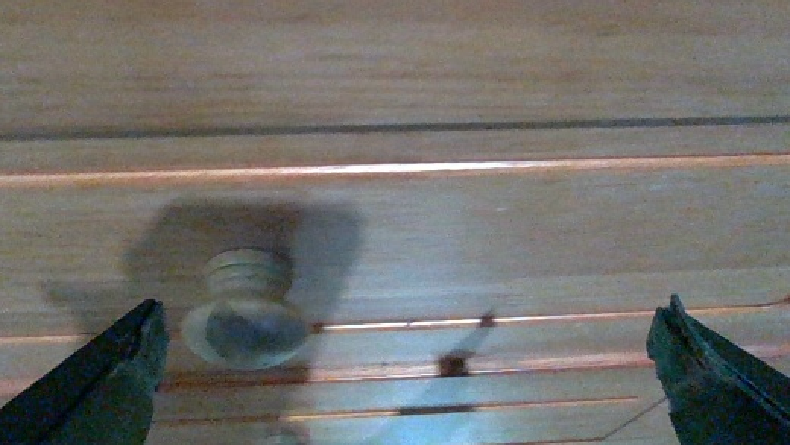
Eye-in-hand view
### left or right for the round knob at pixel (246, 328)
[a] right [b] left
b

